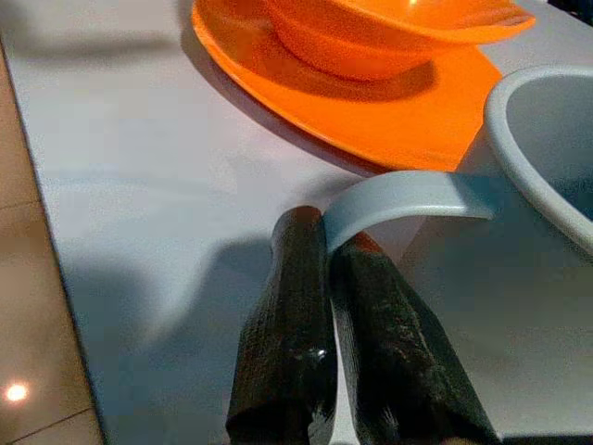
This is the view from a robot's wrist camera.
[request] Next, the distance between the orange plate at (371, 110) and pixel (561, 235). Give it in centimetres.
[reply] About 16.5 cm
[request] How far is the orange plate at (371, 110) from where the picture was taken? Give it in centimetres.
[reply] About 22.1 cm
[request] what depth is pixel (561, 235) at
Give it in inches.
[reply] About 2.8 in
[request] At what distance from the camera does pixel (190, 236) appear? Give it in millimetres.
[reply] About 138 mm
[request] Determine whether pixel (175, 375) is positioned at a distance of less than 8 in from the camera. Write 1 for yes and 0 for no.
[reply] 1
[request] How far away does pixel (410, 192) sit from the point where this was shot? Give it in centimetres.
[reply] About 8.4 cm
